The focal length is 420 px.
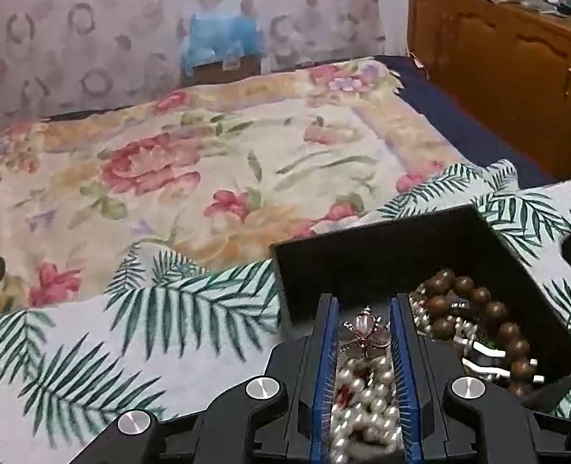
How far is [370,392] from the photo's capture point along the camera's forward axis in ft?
0.631

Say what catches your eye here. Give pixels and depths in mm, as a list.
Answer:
- palm-print cloth [44,367]: 246 mm
- black jewelry box [435,257]: 254 mm

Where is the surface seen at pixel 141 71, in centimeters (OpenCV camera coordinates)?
(-70.7, -73.4, 181.9)

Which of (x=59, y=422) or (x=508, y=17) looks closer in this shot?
(x=59, y=422)

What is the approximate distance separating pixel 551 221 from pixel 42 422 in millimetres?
409

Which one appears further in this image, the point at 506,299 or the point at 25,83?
the point at 25,83

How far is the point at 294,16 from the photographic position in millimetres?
1832

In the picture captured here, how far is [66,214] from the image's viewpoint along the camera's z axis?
2.846 ft

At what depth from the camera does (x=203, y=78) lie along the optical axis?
1720mm

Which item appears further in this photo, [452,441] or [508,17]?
[508,17]

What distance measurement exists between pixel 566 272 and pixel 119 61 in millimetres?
1976

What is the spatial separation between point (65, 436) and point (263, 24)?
6.436ft

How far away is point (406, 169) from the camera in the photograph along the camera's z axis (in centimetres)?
88.2

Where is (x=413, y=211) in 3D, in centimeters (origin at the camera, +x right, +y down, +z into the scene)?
(20.0, -3.2, 64.2)

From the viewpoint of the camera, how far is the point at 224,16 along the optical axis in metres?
1.778

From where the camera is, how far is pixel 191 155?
1012 millimetres

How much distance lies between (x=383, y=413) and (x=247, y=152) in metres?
0.874

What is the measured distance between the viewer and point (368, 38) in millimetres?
1950
